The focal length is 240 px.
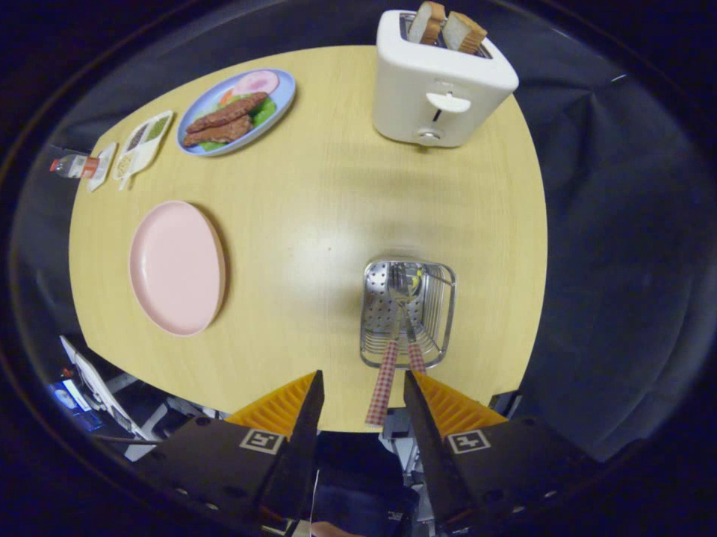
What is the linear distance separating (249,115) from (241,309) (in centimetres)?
31.3

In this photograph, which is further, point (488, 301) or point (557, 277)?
point (557, 277)

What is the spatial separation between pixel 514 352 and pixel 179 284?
51.3 cm

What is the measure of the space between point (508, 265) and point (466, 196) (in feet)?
0.393

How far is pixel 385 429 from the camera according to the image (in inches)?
11.24

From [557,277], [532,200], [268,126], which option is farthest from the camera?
[557,277]

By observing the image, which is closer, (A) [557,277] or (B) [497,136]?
(B) [497,136]

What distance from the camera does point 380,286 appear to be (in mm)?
275

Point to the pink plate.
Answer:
(175, 266)

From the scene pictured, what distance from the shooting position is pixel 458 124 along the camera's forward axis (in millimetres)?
194

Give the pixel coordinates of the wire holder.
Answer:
(445,299)

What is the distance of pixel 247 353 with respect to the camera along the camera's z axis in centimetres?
28.7

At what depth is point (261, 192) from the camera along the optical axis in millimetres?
281

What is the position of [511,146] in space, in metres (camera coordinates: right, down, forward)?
(0.232, -0.220, 0.266)

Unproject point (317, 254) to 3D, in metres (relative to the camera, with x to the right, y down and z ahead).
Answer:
(-0.049, -0.019, 0.282)

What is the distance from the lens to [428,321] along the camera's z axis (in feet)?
0.893

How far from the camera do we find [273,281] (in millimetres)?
284

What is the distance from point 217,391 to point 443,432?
379 millimetres

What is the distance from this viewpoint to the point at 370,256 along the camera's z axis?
281 mm
